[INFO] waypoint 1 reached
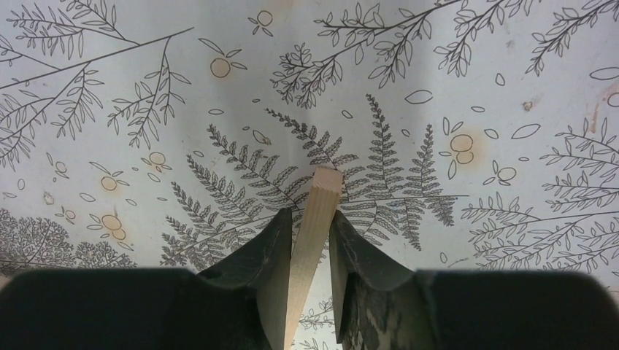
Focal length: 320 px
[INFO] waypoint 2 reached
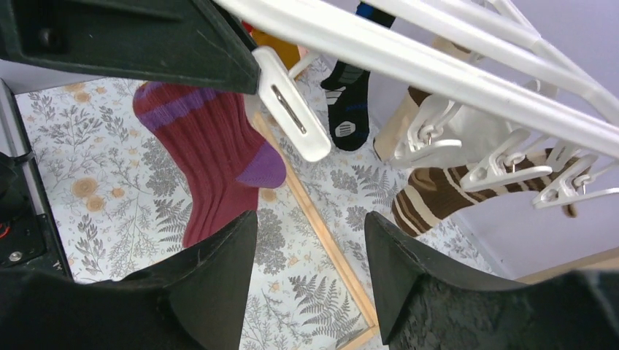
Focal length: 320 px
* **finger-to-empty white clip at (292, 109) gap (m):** 0.051
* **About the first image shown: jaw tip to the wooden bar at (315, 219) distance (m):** 0.016
